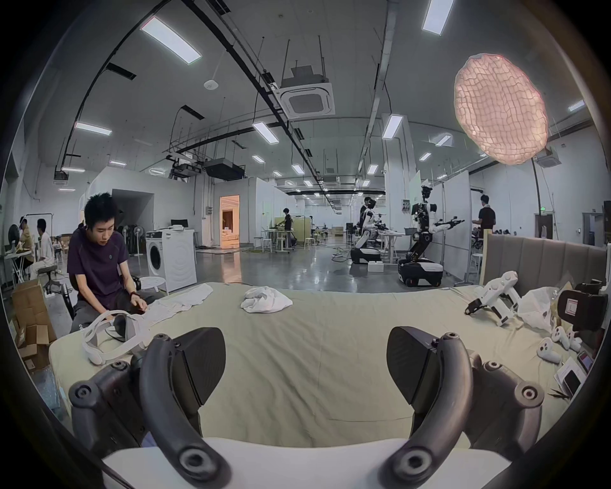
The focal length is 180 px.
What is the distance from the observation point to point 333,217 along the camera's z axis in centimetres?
733.4

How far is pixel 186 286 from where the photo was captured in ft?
7.21

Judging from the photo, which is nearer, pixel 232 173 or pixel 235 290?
pixel 235 290

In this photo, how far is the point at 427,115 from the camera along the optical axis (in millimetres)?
4212

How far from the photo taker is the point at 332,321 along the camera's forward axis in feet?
2.22

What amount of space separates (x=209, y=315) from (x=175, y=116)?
700.3cm

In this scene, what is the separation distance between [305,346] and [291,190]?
7.76m

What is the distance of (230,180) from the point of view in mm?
7069

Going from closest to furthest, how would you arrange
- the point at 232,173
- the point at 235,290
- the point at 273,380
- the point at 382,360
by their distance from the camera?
the point at 273,380
the point at 382,360
the point at 235,290
the point at 232,173

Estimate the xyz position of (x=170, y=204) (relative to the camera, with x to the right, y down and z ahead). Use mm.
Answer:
(-5198, -1568, 5571)

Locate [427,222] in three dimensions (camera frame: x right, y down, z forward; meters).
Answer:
(1.785, -0.327, 2.250)

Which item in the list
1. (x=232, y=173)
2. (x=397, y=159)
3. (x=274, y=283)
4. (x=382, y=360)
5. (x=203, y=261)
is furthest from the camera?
(x=232, y=173)

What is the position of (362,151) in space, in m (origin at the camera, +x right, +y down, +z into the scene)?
(2.265, -3.747, 6.353)

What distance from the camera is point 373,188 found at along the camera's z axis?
7002 millimetres

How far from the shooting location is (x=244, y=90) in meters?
3.64

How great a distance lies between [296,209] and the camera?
25.185ft

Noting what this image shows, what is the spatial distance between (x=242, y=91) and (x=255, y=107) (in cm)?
69.6

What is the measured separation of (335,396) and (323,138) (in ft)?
25.24

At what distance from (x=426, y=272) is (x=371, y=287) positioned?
85.0 centimetres

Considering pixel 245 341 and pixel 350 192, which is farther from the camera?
pixel 350 192

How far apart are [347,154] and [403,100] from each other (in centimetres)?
369.4

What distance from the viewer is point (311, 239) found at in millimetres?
7084
